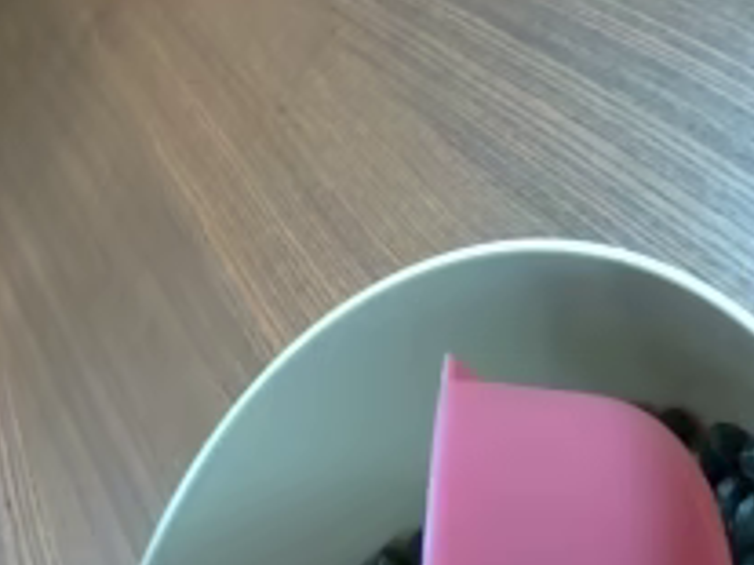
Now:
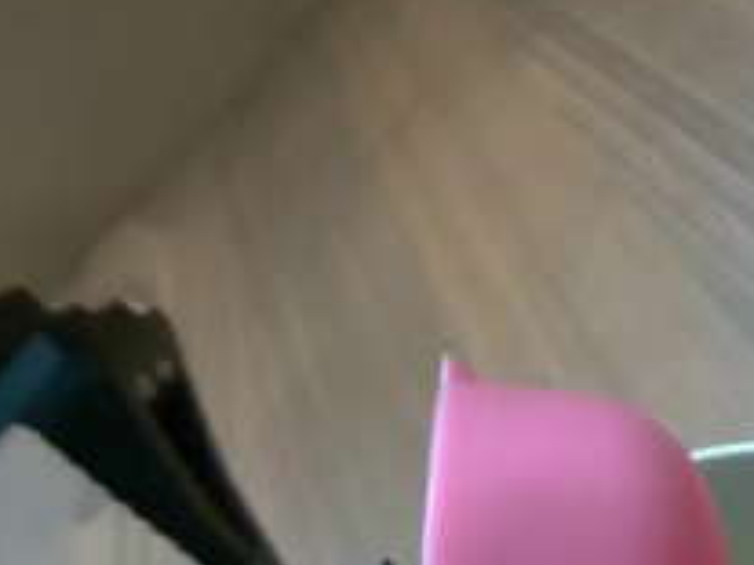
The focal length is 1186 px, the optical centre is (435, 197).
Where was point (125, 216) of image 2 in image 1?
out of view
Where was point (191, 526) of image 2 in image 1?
out of view
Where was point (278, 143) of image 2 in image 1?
out of view
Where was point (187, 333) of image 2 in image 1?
out of view
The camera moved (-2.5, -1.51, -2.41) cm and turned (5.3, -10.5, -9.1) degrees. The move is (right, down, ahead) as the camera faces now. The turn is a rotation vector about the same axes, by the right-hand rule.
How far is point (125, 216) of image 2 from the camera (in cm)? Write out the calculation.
In image 1: out of view, so can't triangulate
Depth by eye ~ 92.7 cm
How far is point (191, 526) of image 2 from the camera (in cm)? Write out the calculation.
In image 1: out of view, so can't triangulate
Depth by eye ~ 25.6 cm
